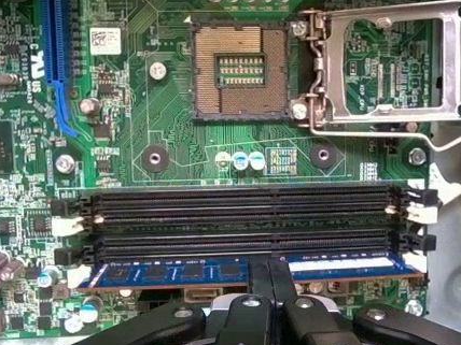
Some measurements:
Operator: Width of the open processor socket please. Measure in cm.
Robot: 4.0
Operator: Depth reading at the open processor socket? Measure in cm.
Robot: 18.6
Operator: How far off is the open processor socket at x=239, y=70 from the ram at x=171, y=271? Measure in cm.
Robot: 9.0
